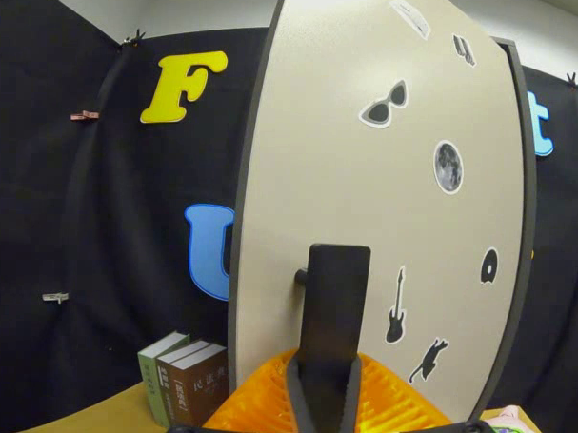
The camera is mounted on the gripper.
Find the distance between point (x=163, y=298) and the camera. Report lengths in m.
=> Looks like 0.755 m.
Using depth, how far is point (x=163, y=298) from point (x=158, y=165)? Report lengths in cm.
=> Somewhere around 40.9 cm.
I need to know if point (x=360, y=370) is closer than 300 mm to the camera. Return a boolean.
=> True
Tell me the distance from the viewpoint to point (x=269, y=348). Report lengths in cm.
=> The depth is 14.6 cm.
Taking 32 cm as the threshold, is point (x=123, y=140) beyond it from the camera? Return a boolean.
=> True
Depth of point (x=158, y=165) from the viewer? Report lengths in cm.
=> About 77.6 cm.
